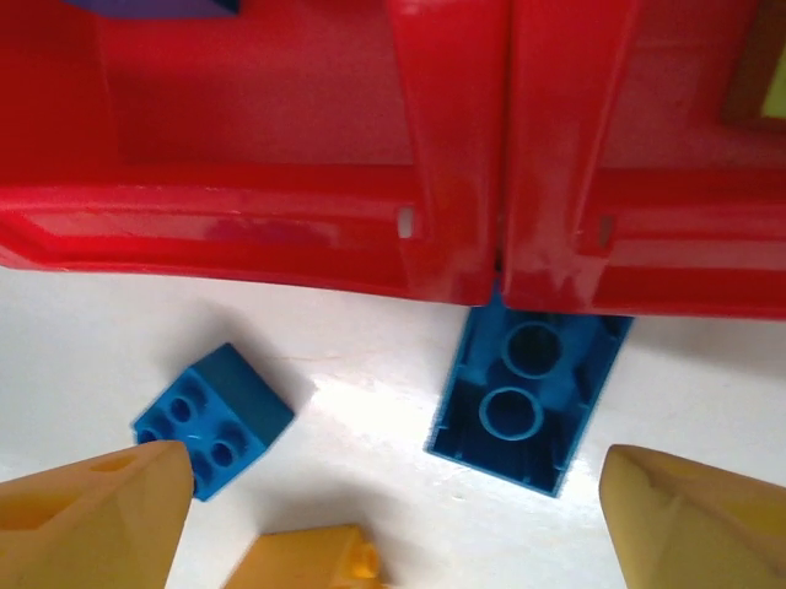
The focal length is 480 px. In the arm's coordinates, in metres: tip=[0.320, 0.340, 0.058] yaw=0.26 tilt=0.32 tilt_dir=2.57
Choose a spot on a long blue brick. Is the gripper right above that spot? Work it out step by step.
Long blue brick: pixel (528, 398)
Spot straight below the gripper: (430, 380)
Gap right in the picture ≈ 0.025 m
Gap up in the picture ≈ 0.008 m (measured parallel to the ground, though from here the point appears below the landing spot)
Picture right, in the arm's axes = (cos(yaw), sin(yaw)) = (cos(0.26), sin(0.26)) = (0.966, 0.257)
Picture up, in the arm's axes = (-sin(yaw), cos(yaw)) = (-0.257, 0.966)
Move = gap right * picture right + gap up * picture up = 0.025 * (0.966, 0.257) + 0.008 * (-0.257, 0.966) = (0.022, 0.014) m
New position = tip + move = (0.320, 0.340) + (0.022, 0.014) = (0.342, 0.354) m
Length of the move = sqrt(0.022^2 + 0.014^2) = 0.026 m
Lined up (within 0.02 m)? 0.026 >= 0.02, so no
